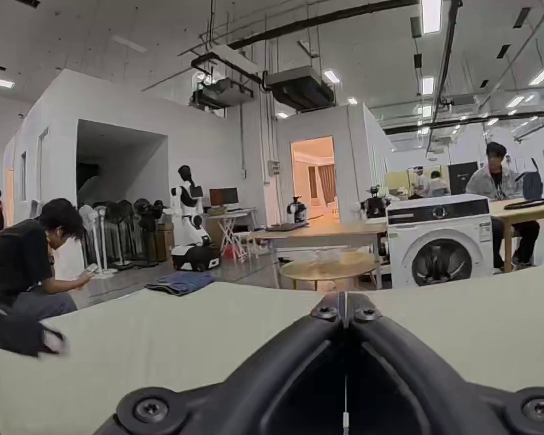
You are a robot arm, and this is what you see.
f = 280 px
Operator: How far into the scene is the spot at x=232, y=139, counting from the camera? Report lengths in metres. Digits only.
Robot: 6.82
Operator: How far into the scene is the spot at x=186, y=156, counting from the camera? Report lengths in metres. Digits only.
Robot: 5.60
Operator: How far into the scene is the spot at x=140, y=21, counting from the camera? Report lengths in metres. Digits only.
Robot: 5.29
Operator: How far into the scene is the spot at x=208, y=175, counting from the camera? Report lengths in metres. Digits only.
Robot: 6.11
